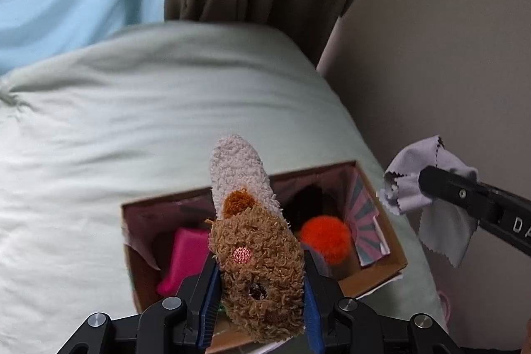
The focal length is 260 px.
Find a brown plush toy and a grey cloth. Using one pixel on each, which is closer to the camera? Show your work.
Brown plush toy: pixel (256, 251), depth ~ 10.1 cm
Grey cloth: pixel (446, 227), depth ~ 14.1 cm
Depths: 10.1 < 14.1
Closer to the camera: brown plush toy
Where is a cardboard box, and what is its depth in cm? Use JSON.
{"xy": [151, 221], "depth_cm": 28.7}
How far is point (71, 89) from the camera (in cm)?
41.0
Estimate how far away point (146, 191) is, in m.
0.361
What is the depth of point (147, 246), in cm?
29.2
